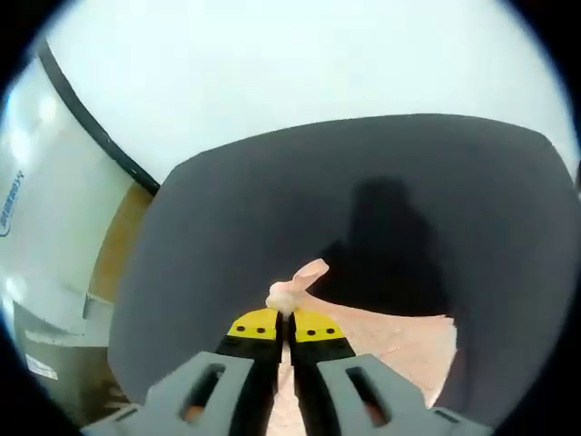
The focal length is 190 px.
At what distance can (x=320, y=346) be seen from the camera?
6.7 cm

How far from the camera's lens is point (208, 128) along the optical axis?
40.7 cm

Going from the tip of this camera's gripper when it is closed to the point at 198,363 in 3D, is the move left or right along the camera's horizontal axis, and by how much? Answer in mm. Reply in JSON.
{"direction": "left", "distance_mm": 44}

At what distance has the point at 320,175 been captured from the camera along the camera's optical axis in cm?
26.5

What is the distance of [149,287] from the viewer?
28.8 centimetres

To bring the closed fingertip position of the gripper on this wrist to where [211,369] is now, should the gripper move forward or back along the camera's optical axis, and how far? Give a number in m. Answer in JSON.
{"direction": "back", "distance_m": 0.080}

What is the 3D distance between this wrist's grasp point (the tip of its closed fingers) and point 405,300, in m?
0.100

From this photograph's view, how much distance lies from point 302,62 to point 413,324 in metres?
0.389

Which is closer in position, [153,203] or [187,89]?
[187,89]

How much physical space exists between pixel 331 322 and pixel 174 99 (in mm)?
504

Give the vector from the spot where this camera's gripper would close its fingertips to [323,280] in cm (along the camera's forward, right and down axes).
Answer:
(5.9, 2.3, 0.8)

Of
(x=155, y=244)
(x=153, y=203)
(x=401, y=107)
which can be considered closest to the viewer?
(x=401, y=107)

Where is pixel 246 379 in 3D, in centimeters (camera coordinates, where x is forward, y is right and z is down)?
(4.4, -1.4, 5.2)

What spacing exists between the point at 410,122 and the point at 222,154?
40.6 cm

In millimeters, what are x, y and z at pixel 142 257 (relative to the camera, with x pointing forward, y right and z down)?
(351, -351, 94)

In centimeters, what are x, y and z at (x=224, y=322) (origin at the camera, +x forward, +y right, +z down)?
(20.0, -7.9, 12.7)

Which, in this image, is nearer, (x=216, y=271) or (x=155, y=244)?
(x=216, y=271)

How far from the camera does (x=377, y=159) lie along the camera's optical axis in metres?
0.243

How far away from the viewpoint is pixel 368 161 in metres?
0.247

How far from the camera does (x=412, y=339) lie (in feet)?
0.392

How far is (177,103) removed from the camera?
1.111 ft

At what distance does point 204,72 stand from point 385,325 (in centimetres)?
48.0

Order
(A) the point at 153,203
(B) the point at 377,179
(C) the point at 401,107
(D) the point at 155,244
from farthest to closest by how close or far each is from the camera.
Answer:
(A) the point at 153,203 → (D) the point at 155,244 → (C) the point at 401,107 → (B) the point at 377,179

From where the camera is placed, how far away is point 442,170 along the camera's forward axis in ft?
0.626

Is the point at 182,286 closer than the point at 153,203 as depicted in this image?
Yes

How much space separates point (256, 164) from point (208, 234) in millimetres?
152

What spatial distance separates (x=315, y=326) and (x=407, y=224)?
0.157 metres
